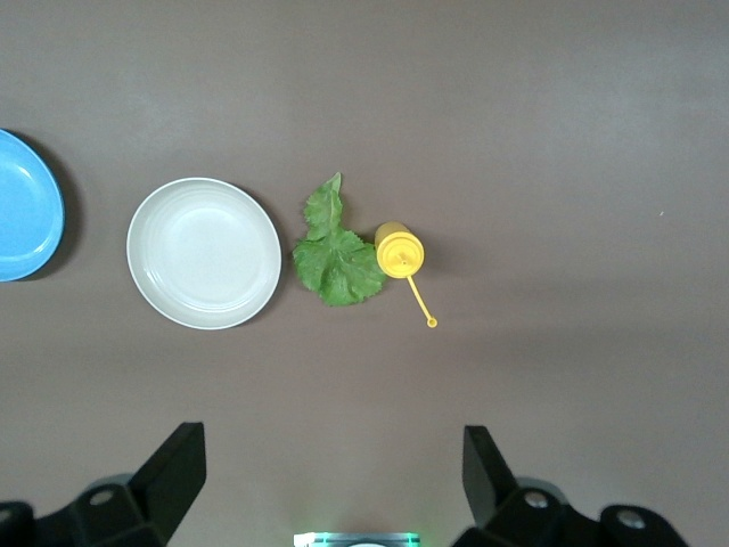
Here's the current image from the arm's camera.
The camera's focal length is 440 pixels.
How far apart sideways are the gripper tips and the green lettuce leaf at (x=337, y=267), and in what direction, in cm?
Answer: left 2.4 centimetres
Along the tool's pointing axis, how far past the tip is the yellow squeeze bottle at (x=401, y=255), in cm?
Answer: 28.3 centimetres
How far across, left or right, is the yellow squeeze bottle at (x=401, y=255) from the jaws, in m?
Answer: right 0.047 metres
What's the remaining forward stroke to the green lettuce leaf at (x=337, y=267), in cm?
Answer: 41.8 centimetres
